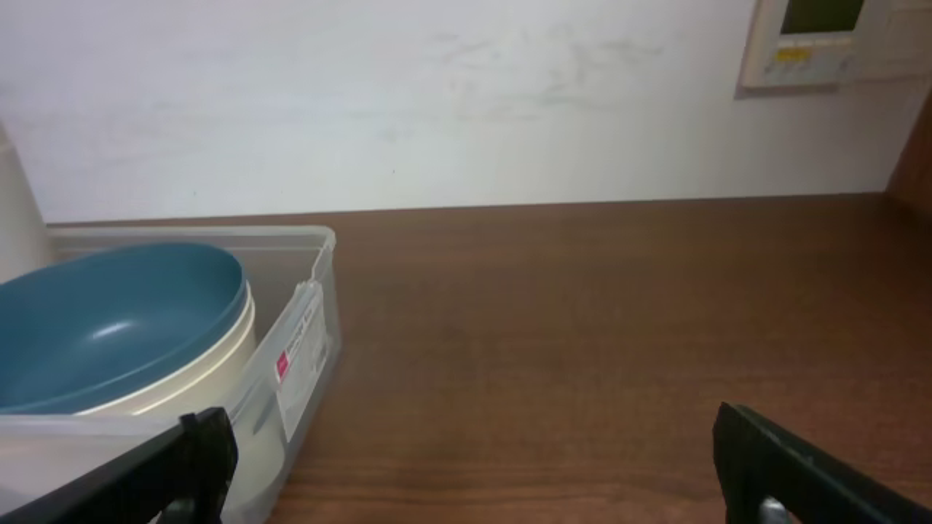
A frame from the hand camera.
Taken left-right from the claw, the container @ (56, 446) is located 171 millimetres left.
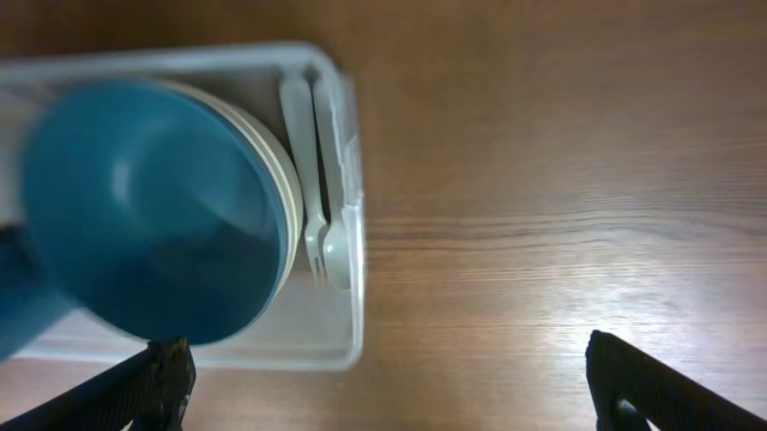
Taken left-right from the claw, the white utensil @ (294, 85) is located 63 millimetres left.
